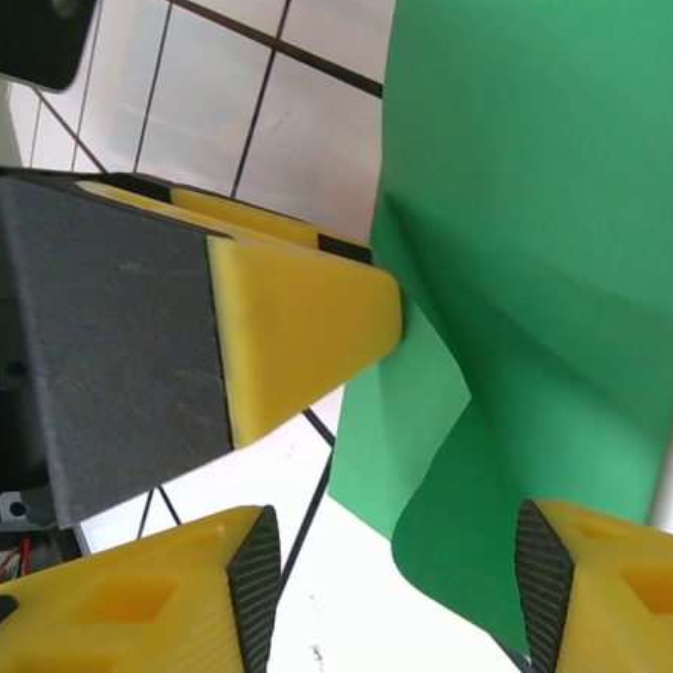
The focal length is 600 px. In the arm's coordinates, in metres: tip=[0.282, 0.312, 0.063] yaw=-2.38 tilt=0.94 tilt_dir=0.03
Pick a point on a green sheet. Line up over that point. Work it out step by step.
Green sheet: pixel (574, 81)
Spot straight below the gripper: (569, 488)
Error right in the image ≈ 0.008 m
Error up in the image ≈ 0.086 m
Image right, in the arm's axes = (cos(yaw), sin(yaw)) = (cos(-2.38), sin(-2.38)) = (-0.724, -0.690)
Image up, in the arm's axes = (-sin(yaw), cos(yaw)) = (0.690, -0.724)
Move = error right * image right + error up * image up = 0.008 * (-0.724, -0.690) + 0.086 * (0.690, -0.724) = (0.054, -0.068) m
Target = tip + move = (0.282, 0.312) + (0.054, -0.068) = (0.336, 0.244) m
Distance to move = sqrt(0.054^2 + (-0.068)^2) = 0.087 m
Lined up before the move (within 0.02 m)? 0.087 >= 0.02, so no
